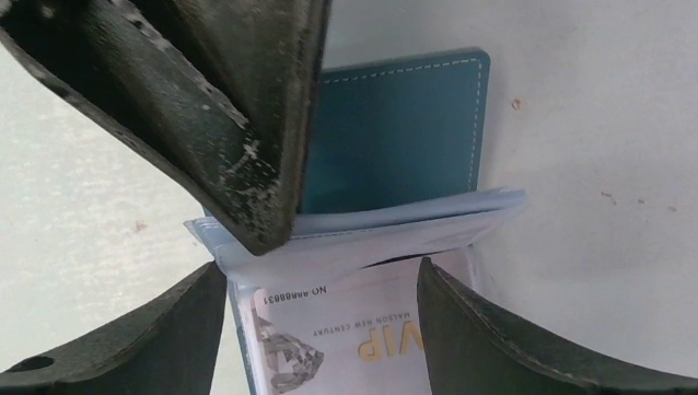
the point at (358, 361) depth from viewpoint: 0.187 m
the point at (558, 291) behind the teal cover at pixel (395, 130) (depth): 0.040 m
the pale credit card at pixel (349, 367) camera depth: 0.186 m
the teal cover at pixel (395, 130) to the point at (274, 144) dist: 0.071 m
distance camera to the point at (638, 61): 0.205 m
depth difference (the point at (19, 309) farther than the point at (278, 79)): 0.083 m
the point at (274, 144) or the point at (531, 11) farther away: The point at (531, 11)
point-to-point distance the pale credit card at pixel (349, 367)–the point at (558, 291): 0.098 m
